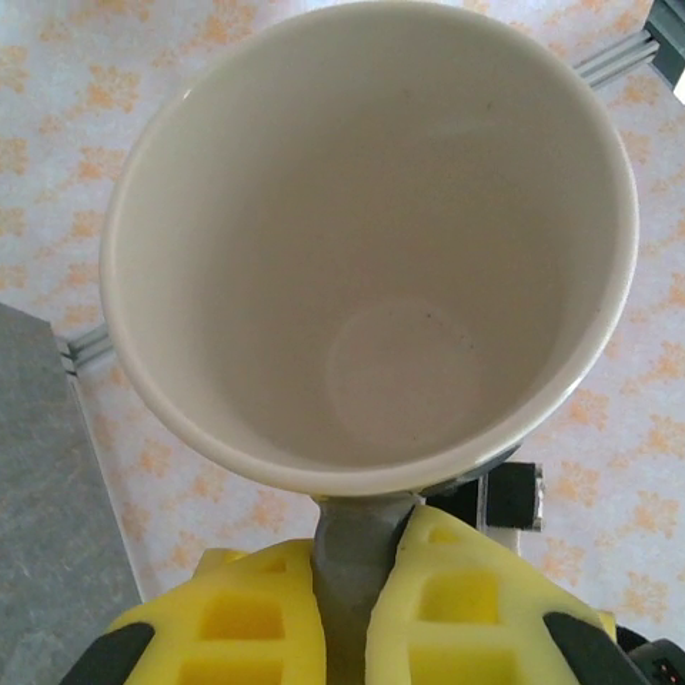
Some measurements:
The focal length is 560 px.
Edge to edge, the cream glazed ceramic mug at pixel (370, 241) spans 0.078 m.
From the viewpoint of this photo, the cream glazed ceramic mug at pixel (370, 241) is 0.134 m away.
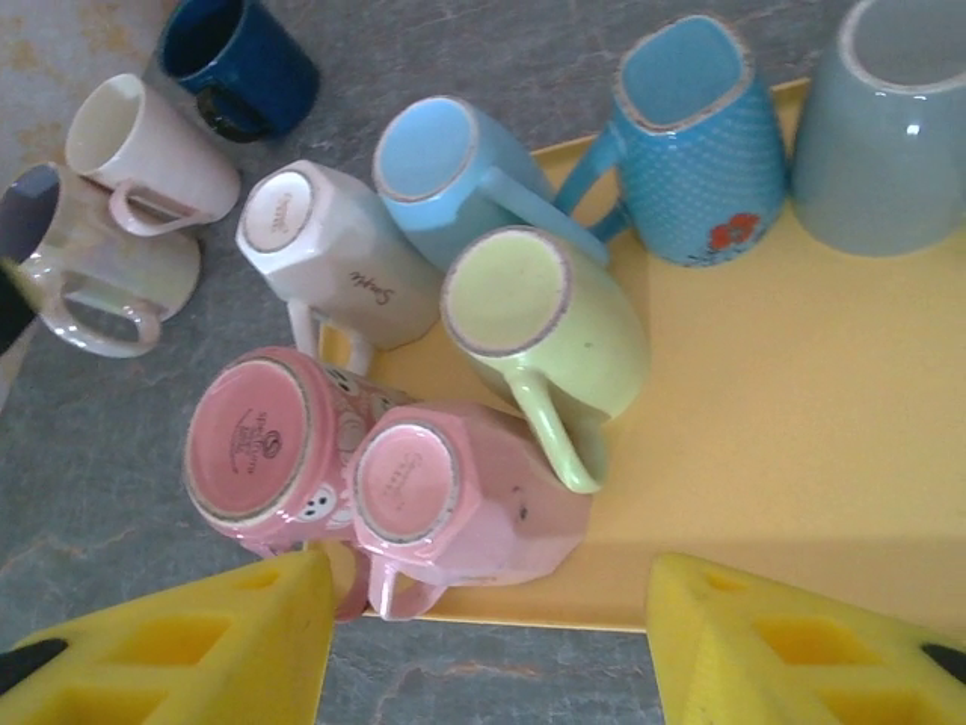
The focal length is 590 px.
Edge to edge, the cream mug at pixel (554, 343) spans 0.072 m.
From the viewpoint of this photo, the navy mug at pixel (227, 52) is 0.408 m away.
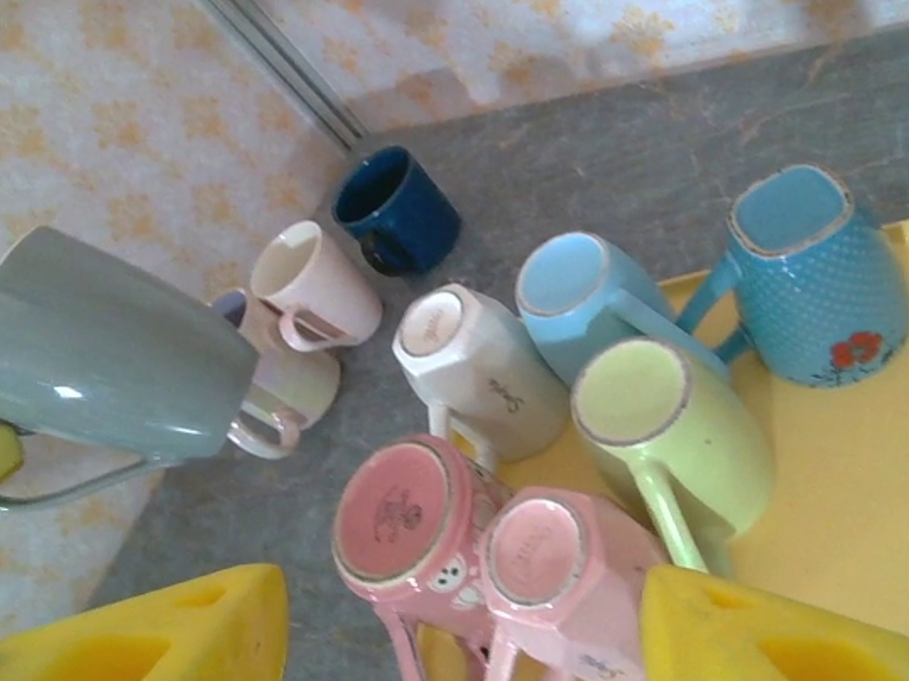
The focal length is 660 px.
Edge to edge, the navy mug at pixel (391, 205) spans 0.118 m.
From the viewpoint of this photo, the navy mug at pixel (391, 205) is 0.549 m away.
